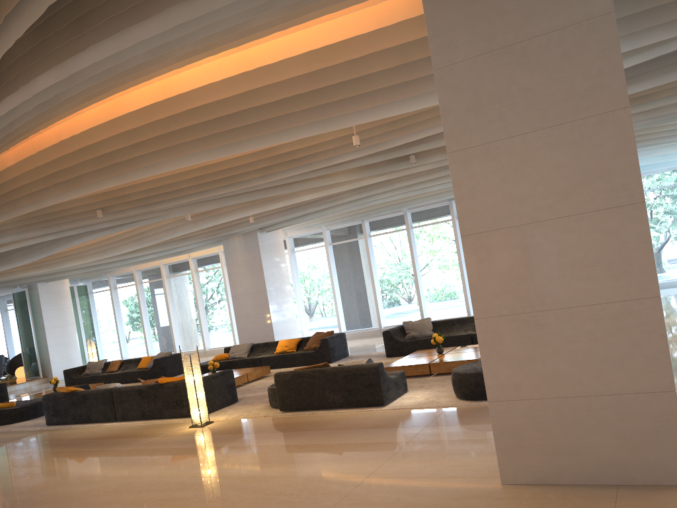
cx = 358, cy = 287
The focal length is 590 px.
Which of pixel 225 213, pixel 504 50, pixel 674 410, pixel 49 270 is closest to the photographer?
pixel 674 410

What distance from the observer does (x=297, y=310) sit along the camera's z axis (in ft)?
61.8

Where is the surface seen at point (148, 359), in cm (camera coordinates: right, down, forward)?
(-578, 197, 1612)

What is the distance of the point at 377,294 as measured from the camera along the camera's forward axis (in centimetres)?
1763

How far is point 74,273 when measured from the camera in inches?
765

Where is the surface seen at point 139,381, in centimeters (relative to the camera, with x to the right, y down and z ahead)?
(-580, 249, 1553)

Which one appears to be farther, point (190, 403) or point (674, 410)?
point (190, 403)

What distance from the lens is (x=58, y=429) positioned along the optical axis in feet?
33.5

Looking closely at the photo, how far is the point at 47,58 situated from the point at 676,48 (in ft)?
19.3

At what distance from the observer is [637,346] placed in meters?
3.90

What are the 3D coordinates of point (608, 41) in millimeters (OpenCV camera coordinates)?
(1632, -1610, 3831)

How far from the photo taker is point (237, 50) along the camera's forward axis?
5547mm

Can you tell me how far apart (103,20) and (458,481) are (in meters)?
4.18

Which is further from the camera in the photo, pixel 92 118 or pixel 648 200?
pixel 648 200

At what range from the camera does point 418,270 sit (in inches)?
672

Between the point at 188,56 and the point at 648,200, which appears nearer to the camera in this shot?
the point at 188,56

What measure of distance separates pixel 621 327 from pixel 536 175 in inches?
46.6

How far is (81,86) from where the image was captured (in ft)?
16.4

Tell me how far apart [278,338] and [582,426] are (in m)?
13.0

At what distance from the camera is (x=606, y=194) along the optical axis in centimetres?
391

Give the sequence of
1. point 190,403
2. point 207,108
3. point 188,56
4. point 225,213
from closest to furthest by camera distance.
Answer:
1. point 188,56
2. point 207,108
3. point 190,403
4. point 225,213

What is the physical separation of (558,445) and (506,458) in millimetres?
399

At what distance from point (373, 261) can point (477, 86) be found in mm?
13525
